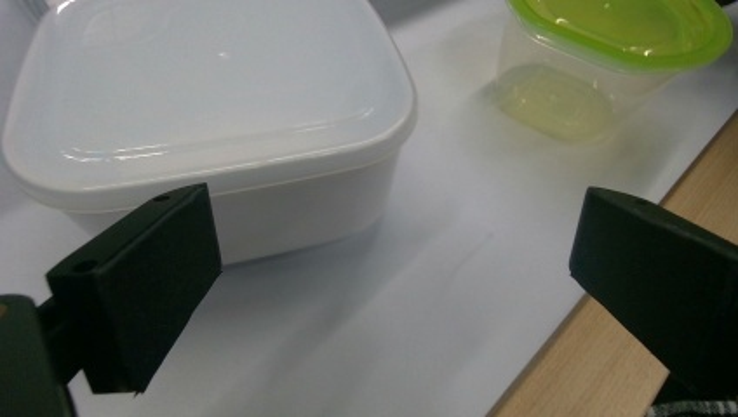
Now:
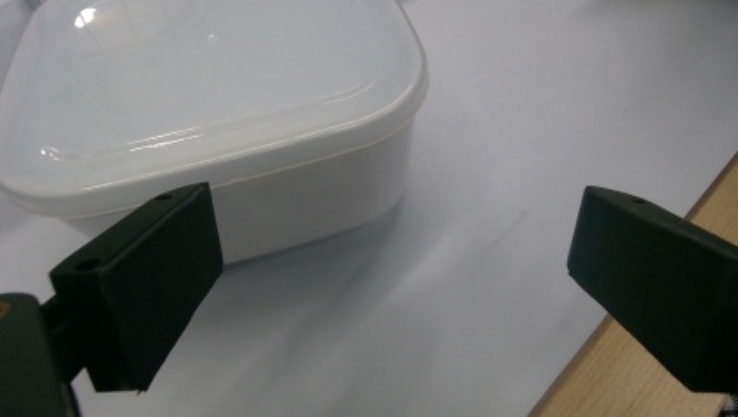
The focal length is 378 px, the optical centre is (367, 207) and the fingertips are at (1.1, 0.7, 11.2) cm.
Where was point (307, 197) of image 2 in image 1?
[299, 208]
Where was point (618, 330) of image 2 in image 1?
[565, 343]
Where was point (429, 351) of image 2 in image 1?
[405, 356]
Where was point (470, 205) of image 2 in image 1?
[444, 225]
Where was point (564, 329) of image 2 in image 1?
[521, 339]
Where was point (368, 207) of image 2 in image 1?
[354, 221]
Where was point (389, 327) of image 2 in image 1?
[370, 332]
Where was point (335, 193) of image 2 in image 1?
[325, 206]
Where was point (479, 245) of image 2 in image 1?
[451, 261]
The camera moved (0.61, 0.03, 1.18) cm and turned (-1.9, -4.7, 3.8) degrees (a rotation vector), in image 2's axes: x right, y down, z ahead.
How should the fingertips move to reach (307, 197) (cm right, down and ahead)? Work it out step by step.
Same point in image 1: (299, 208)
Lens distortion: small
With the camera's turn undone = (299, 208) rotated by (1.9, 4.7, -3.8) degrees = (330, 199)
Disparity in x = 330 - 307 = 23 px
Pixels from centre = 330 - 367 = -37 px
Depth = (focal length * move right - pixels from centre * move ahead) / disparity = (378 * 0.61 - (-37) * 1.18) / 23 = (230.58 - (-43.66)) / 23 = 274.24 / 23 = 11.9 cm
Right of the camera = (x - centre x) * depth / focal length = (307 - 367) * 11.9 / 378 = -1.9 cm
Down from the camera = (y - centre y) * depth / focal length = (197 - 207) * 11.9 / 378 = -0.3 cm
Offset = (right, down, depth) - fingertips = (-1.9, -0.3, 11.9) - (1.1, 0.7, 11.2) = (-3.0, -1.0, 0.7) cm
Would the fingertips close on that exact spot? maybe
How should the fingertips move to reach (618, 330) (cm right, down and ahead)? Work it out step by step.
Same point in image 1: (565, 343)
Lens distortion: small
With the camera's turn undone = (565, 343) rotated by (1.9, 4.7, -3.8) degrees = (613, 320)
Disparity in y = 320 - 330 = -10 px
Pixels from centre = 320 - 207 = 113 px
Depth = (focal length * move down - pixels from centre * move ahead) / disparity = (378 * 0.03 - 113 * 1.18) / (-10) = (11.34 - 133.34) / (-10) = -122 / (-10) = 12.2 cm
Right of the camera = (x - centre x) * depth / focal length = (618 - 367) * 12.2 / 378 = 8.1 cm
Down from the camera = (y - centre y) * depth / focal length = (330 - 207) * 12.2 / 378 = 4.0 cm
Offset = (right, down, depth) - fingertips = (8.1, 4.0, 12.2) - (1.1, 0.7, 11.2) = (7.0, 3.3, 1.0) cm
Would the fingertips close on that exact spot? no
